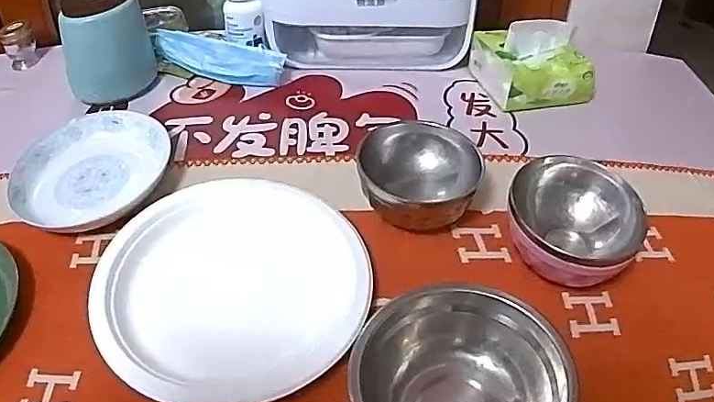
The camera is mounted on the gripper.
To fill a windowsill from end to end, which would you need a smaller number of, the smaller steel bowl near (x=420, y=171) or the large white plate near (x=231, y=290)? Answer: The large white plate.
Suppose a drawer is sized exactly for the smaller steel bowl near (x=420, y=171). Could the large white plate near (x=231, y=290) go in it? Answer: No.
